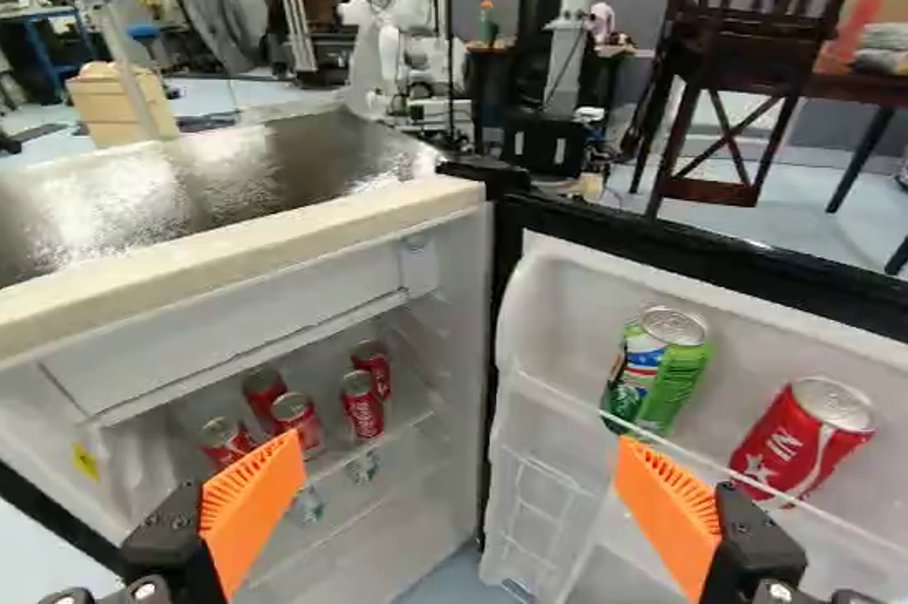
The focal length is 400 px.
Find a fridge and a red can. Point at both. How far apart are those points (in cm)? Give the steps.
Fridge: pixel (165, 193), depth ≈ 35.9 cm
Red can: pixel (805, 437), depth ≈ 26.8 cm
Offset across the image ≈ 54.9 cm
Depth offset = 35.9 - 26.8 = 9.1 cm
Total distance = sqrt(offset across the image^2 + depth offset^2) = sqrt(54.9^2 + 9.1^2) = 55.6 cm
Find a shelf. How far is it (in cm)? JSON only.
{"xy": [410, 423], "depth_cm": 65.9}
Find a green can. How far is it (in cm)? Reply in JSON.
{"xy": [659, 370], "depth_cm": 30.4}
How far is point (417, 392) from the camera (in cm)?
71.7
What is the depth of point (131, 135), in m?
2.727
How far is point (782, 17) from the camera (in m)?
1.337
